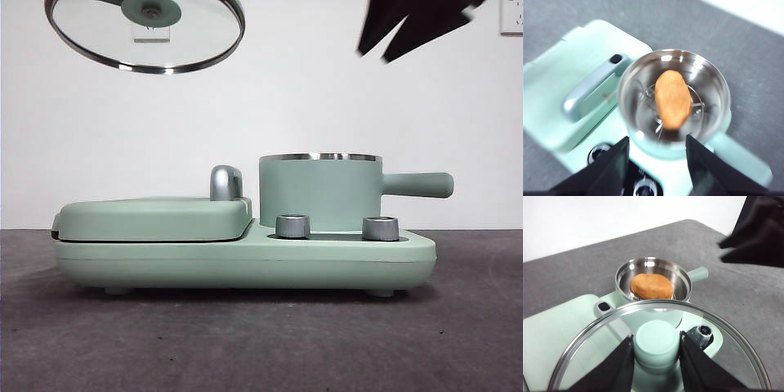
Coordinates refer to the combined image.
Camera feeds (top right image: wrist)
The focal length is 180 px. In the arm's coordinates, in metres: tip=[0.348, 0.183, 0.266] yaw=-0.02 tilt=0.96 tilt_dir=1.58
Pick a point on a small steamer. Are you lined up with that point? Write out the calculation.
Small steamer: at (710, 89)
Spot straight below the gripper: (660, 185)
Gap right in the picture ≈ 0.075 m
Gap up in the picture ≈ 0.115 m
Picture right, in the arm's axes = (cos(yaw), sin(yaw)) = (cos(-0.02), sin(-0.02)) = (1.000, -0.020)
Picture up, in the arm's axes = (-sin(yaw), cos(yaw)) = (0.020, 1.000)
Move = gap right · picture right + gap up · picture up = 0.075 · (1.000, -0.020) + 0.115 · (0.020, 1.000) = (0.077, 0.114) m
New position = tip + move = (0.348, 0.183) + (0.077, 0.114) = (0.425, 0.297) m
Length of the move = √(0.077² + 0.114²) = 0.138 m
Lined up (within 0.02 m)? 0.138 ≥ 0.02, so no
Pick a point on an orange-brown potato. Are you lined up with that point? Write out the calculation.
Orange-brown potato: at (673, 99)
Spot straight below the gripper: (660, 185)
Gap right in the picture ≈ 0.018 m
Gap up in the picture ≈ 0.091 m
Picture right, in the arm's axes = (cos(yaw), sin(yaw)) = (cos(-0.02), sin(-0.02)) = (1.000, -0.020)
Picture up, in the arm's axes = (-sin(yaw), cos(yaw)) = (0.020, 1.000)
Move = gap right · picture right + gap up · picture up = 0.018 · (1.000, -0.020) + 0.091 · (0.020, 1.000) = (0.020, 0.091) m
New position = tip + move = (0.348, 0.183) + (0.020, 0.091) = (0.368, 0.274) m
Length of the move = √(0.020² + 0.091²) = 0.093 m
Lined up (within 0.02 m)? 0.093 ≥ 0.02, so no
